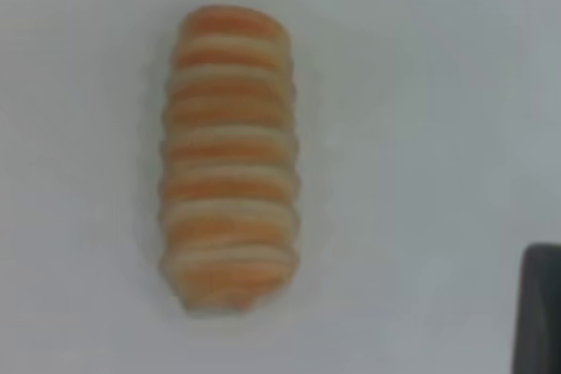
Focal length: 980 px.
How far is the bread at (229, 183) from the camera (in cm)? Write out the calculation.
Physical size ≈ 13.9 cm
Edges: (229, 7), (229, 310)
Size in the image = 310 − 7 = 303 px
Depth = focal length × physical size / size in the image = 980 × 13.9 / 303 = 45.0 cm
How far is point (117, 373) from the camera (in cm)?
42.5
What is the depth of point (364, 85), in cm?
50.0
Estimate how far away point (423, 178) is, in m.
0.482
